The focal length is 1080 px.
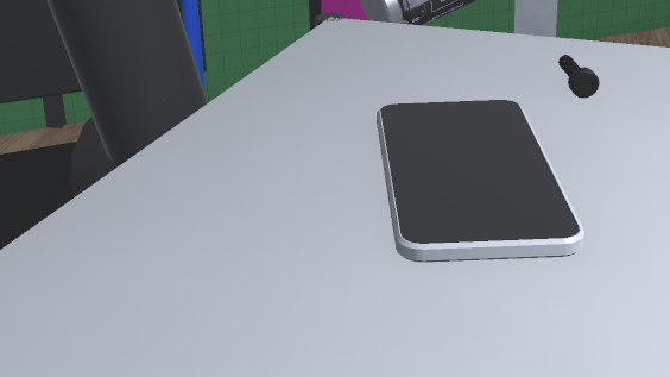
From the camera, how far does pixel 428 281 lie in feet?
1.347

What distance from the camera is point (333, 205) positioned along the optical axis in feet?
1.547

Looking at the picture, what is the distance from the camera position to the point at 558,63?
23.97 inches

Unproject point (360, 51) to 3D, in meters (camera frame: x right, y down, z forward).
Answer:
(0.016, -0.084, 0.661)

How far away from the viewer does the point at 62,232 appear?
1.498 ft

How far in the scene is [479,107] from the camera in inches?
21.56

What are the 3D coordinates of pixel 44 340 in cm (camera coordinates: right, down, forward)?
(-10.2, 5.4, 38.2)

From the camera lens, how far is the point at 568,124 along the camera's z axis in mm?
545

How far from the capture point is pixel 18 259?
0.436m

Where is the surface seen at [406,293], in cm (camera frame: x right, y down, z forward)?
(2.7, 3.9, 40.3)

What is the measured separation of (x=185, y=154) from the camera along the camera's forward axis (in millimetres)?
527

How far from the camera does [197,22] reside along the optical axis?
1.874 metres
